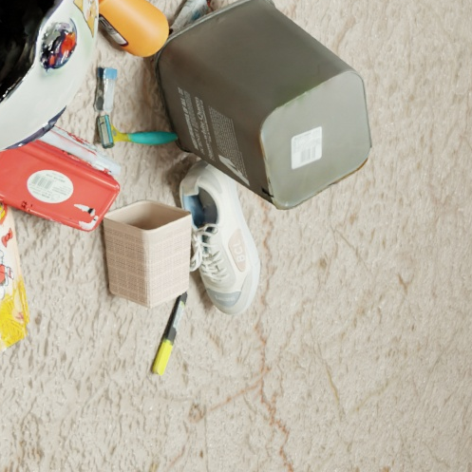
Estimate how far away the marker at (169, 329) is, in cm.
123.6
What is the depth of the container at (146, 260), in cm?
112.7
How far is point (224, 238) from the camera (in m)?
1.18
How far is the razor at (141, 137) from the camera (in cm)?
113.0
